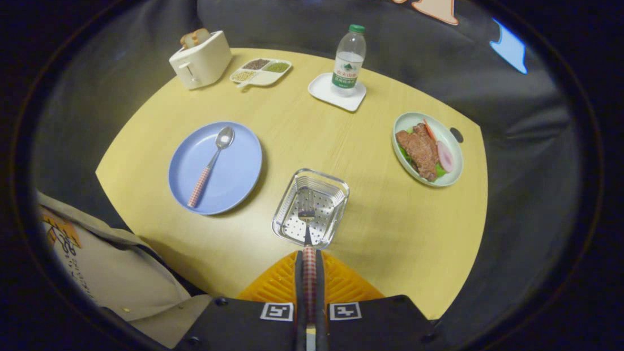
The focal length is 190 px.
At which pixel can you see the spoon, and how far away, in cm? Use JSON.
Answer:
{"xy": [210, 165], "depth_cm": 33.3}

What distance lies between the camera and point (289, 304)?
6.3 centimetres

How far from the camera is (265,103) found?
16.35 inches

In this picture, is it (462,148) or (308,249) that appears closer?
(308,249)

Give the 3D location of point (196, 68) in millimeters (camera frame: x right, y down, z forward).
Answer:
(-321, -345, 354)

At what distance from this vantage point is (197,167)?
1.098 feet

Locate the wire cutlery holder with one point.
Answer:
[336,187]

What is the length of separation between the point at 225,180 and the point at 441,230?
0.458 meters

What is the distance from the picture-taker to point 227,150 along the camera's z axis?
0.351 m

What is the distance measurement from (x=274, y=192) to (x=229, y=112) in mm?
266

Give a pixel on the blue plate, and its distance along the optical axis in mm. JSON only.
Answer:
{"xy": [239, 167], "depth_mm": 339}

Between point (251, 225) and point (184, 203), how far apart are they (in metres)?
0.144

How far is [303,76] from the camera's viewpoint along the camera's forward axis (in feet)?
1.515

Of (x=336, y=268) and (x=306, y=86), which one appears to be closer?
(x=336, y=268)

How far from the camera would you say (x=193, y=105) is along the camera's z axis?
0.415 meters

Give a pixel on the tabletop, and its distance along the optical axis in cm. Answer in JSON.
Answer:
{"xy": [296, 134], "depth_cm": 38.1}

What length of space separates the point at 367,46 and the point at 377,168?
0.496 m

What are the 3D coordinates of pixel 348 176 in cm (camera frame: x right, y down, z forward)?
(7.0, 0.2, 34.9)

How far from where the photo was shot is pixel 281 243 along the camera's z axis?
0.295 metres

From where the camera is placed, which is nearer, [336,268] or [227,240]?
[336,268]

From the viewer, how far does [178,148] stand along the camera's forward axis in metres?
0.317

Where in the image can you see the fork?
[307,235]
